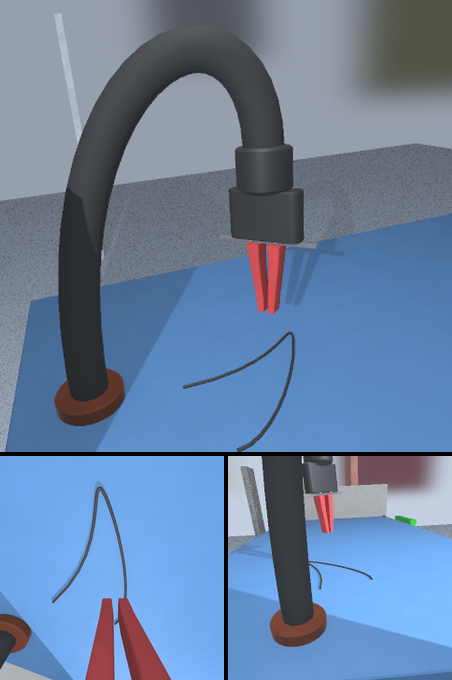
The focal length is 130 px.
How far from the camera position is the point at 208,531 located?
8.36 inches

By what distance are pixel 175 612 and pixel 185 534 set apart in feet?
0.510

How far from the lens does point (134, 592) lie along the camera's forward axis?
248mm

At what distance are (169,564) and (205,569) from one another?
2.58 inches

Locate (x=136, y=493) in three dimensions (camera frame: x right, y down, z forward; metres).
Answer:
(0.032, -0.100, 0.180)

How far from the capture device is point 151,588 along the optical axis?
9.73 inches

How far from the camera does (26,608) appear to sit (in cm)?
24.1

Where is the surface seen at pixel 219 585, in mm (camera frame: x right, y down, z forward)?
(197, 33, 259)

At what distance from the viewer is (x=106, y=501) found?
0.582 ft

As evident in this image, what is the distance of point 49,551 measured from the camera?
20.0 cm

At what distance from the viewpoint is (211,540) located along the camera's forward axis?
21.9cm

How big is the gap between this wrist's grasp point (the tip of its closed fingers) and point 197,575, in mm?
193

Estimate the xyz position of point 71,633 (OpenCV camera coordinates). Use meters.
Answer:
(-0.087, 0.140, 0.278)

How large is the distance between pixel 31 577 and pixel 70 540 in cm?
9.4

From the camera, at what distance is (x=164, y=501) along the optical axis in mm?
188

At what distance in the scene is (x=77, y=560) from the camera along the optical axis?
8.31 inches

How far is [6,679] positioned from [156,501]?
2.136ft

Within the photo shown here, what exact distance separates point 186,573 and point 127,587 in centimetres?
10.4

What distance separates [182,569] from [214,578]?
0.219 feet
